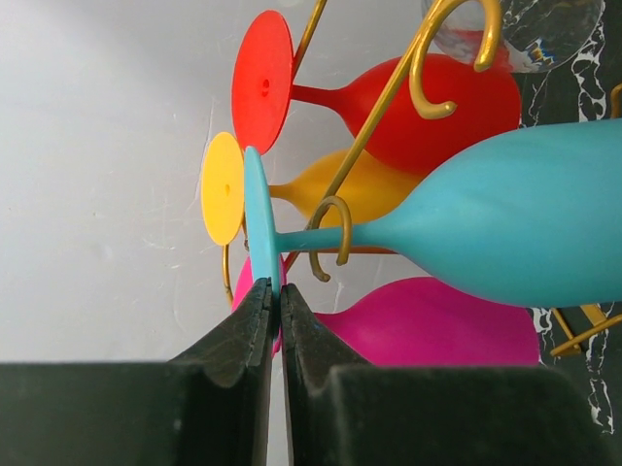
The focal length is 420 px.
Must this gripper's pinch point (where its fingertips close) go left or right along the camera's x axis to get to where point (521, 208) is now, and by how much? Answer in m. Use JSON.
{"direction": "right", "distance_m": 0.087}

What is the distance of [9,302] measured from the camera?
366 mm

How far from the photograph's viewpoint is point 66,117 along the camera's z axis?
1.231 ft

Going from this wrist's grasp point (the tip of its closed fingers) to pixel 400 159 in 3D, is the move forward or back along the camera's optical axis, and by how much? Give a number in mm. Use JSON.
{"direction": "forward", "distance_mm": 127}

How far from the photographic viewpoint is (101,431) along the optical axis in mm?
30

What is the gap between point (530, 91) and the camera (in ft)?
1.549

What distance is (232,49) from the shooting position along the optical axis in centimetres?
43.9

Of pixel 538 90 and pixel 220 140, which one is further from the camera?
pixel 538 90

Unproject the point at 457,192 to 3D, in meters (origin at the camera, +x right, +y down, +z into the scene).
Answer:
(0.055, -0.015, 0.161)

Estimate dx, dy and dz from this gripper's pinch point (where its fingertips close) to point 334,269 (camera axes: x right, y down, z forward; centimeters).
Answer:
(4.1, 2.5, 37.0)

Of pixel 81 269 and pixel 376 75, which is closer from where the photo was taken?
pixel 376 75

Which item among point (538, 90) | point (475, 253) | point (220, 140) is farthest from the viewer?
point (538, 90)

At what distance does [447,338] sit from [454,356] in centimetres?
1.0

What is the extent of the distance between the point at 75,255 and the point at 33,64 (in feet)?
0.583

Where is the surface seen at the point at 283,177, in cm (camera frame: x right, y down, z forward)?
(-3.2, -6.3, 47.8)

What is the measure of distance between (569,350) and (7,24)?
0.591 m

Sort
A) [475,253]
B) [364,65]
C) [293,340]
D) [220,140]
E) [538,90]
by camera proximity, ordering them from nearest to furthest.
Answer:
[293,340] < [475,253] < [220,140] < [538,90] < [364,65]

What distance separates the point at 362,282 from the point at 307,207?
0.261 m

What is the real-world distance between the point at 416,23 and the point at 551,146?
0.455m

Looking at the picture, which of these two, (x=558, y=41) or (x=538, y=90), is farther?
(x=538, y=90)

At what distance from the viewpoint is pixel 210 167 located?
0.295 meters

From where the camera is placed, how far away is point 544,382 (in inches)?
1.35

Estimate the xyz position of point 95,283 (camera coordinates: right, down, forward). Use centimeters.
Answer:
(-21.2, 5.0, 39.8)

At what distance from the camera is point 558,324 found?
1.395 ft

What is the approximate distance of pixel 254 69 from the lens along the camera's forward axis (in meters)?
0.233

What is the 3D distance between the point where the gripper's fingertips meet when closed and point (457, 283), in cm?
7.3
